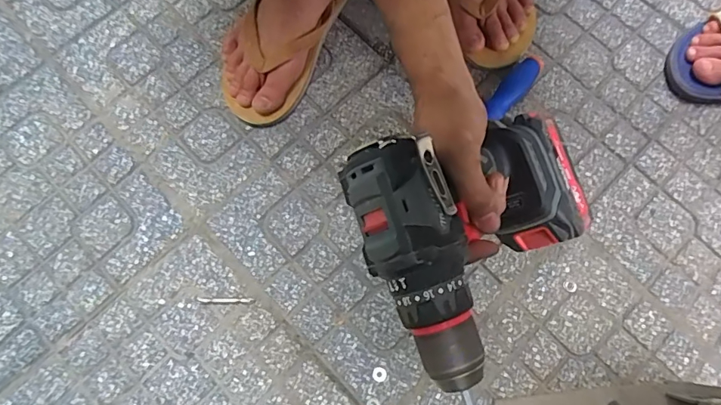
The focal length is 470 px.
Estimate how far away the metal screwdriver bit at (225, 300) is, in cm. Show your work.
Edge pixels: (196, 300), (254, 300)
Physical span: about 6.3 cm
Span in the image = 254 - 196 = 58 px
Depth = focal length * physical span / span in the image = 470 * 6.3 / 58 = 51.1 cm
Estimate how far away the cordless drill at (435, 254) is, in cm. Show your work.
Edge pixels: (374, 140), (475, 385)
Physical span: about 21.1 cm
Span in the image = sqrt((475 - 374)^2 + (385 - 140)^2) = 265 px
Depth = focal length * physical span / span in the image = 470 * 21.1 / 265 = 37.4 cm
